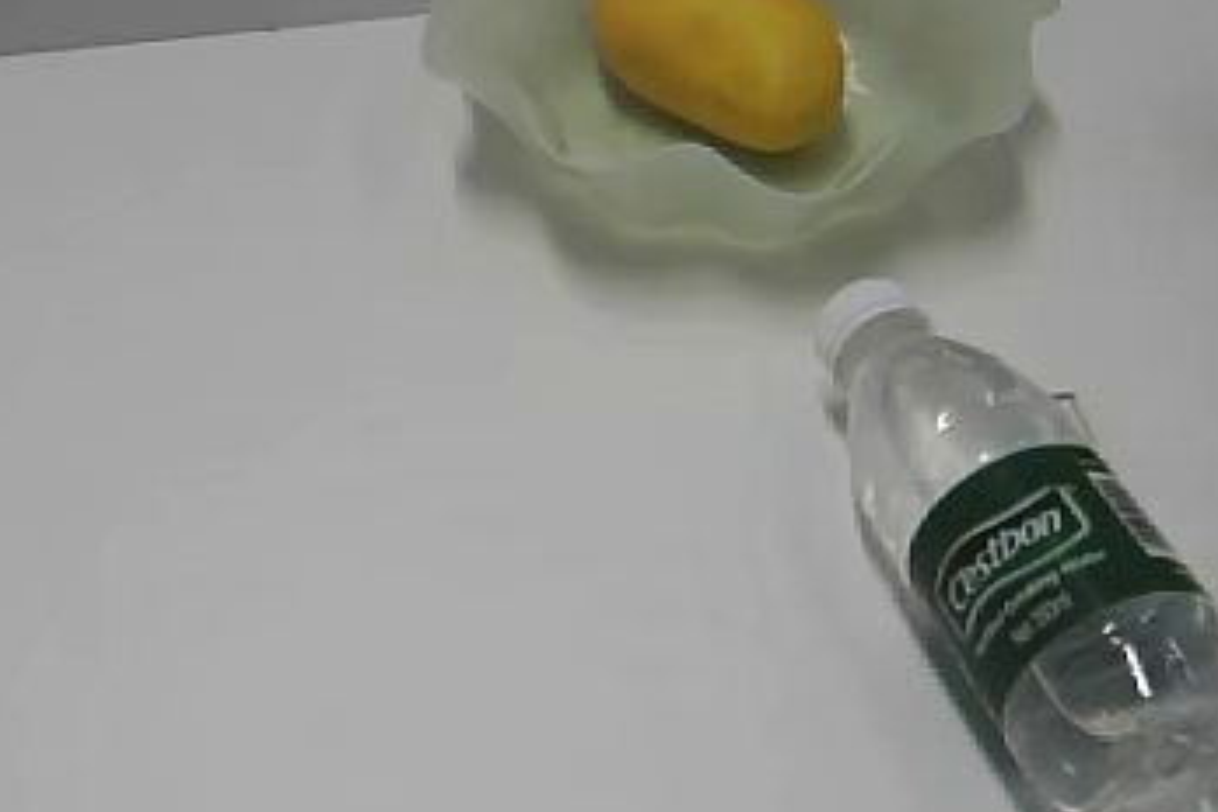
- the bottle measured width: 5 cm
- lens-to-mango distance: 57 cm
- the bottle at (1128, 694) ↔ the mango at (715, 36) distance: 29 cm
